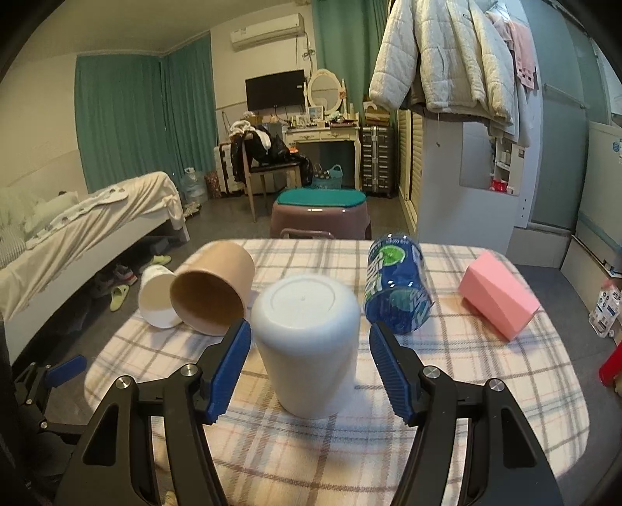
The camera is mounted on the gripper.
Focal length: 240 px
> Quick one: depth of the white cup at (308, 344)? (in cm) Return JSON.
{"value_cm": 12.0}
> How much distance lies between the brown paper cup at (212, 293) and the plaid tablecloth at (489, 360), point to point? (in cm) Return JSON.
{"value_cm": 33.7}
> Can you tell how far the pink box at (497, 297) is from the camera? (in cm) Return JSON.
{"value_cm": 19.6}
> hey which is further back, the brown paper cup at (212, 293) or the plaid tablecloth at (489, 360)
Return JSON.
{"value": "brown paper cup"}
